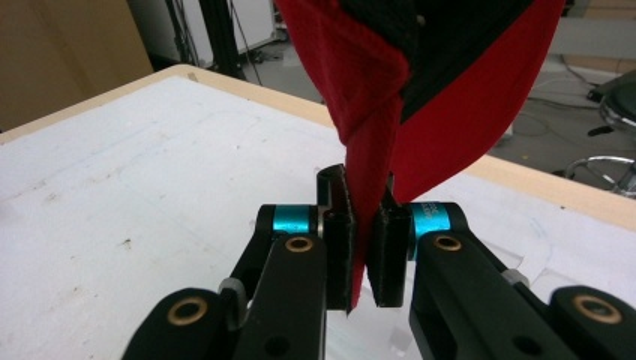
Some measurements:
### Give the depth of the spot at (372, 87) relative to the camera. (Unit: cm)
Roughly 6.9 centimetres from the viewpoint.

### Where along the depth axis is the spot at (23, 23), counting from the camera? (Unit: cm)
Estimated at 136.9 centimetres.

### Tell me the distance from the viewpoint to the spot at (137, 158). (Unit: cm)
Depth: 38.3 centimetres.

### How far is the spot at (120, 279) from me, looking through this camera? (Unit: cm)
The depth is 25.5 centimetres.

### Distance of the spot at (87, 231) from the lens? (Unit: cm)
29.7 centimetres.

